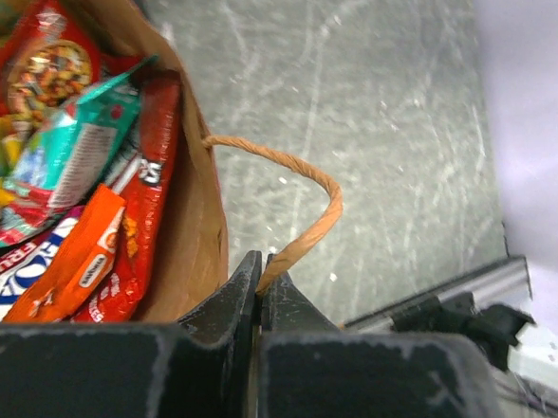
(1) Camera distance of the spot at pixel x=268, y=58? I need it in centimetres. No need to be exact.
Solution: 51 cm
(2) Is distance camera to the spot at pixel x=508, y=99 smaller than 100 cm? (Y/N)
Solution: Y
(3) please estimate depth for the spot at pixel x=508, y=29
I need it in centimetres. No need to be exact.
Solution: 71 cm
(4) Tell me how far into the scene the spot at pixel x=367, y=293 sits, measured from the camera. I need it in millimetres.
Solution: 571 mm
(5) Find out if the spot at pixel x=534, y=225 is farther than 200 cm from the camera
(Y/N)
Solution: N
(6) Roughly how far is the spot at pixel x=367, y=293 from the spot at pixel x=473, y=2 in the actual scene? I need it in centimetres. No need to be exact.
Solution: 61 cm
